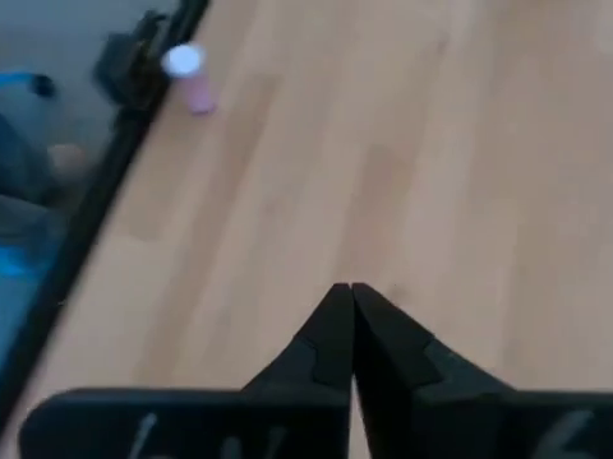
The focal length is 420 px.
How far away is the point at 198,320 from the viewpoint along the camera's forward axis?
12.63 inches

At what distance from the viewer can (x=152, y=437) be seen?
1.43 inches

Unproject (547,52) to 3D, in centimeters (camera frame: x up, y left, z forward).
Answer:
(17.0, -23.1, 39.4)

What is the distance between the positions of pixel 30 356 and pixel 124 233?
11.3cm

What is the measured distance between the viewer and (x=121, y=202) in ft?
1.149

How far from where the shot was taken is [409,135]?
36.8 cm

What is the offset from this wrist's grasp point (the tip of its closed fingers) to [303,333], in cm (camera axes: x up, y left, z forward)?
(0.0, 1.2, -3.4)

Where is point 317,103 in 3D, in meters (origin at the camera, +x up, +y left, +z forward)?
(0.114, -0.010, 0.377)

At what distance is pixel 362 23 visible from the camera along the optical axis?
0.403 m

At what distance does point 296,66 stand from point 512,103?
0.661 feet

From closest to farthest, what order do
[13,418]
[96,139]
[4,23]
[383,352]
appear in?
1. [383,352]
2. [13,418]
3. [96,139]
4. [4,23]

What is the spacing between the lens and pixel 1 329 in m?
1.114

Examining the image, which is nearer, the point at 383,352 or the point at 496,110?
the point at 383,352

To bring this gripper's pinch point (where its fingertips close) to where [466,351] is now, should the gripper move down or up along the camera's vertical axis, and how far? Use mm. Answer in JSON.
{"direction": "down", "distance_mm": 74}

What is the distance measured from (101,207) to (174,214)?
62mm

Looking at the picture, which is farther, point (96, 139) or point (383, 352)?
point (96, 139)

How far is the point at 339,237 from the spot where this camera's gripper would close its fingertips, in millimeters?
232

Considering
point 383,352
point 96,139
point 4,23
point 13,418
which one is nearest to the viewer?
point 383,352

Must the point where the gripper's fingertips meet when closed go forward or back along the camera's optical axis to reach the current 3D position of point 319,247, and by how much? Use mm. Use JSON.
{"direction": "forward", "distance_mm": 229}

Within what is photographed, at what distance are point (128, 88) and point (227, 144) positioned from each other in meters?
0.090

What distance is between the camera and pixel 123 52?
0.327 metres

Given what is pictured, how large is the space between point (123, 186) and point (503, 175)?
32.6 centimetres

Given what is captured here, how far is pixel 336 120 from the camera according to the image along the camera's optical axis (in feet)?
1.220

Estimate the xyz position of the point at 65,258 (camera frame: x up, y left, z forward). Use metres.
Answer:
(-0.023, 0.192, 0.333)

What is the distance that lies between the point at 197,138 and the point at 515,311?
0.985 feet

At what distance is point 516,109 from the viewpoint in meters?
0.376

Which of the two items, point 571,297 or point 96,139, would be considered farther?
point 96,139
